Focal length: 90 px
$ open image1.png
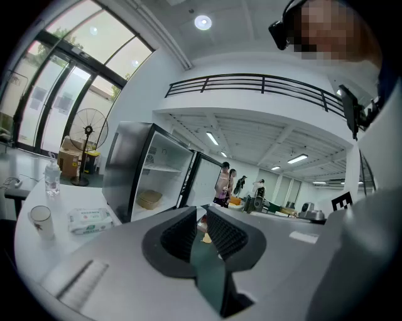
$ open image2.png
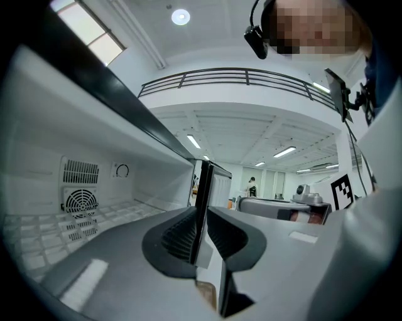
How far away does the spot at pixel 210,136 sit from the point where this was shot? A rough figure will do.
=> Approximately 338 cm
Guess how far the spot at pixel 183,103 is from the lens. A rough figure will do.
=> Approximately 160 cm
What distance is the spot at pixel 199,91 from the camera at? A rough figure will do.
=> Approximately 160 cm
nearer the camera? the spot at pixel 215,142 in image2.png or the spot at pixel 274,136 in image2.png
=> The spot at pixel 274,136 in image2.png
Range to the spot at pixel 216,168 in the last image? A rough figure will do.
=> Approximately 31 cm
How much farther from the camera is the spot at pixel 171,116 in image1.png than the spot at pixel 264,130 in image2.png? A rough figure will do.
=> 125 cm
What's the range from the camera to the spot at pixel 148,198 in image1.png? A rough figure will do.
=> Approximately 48 cm
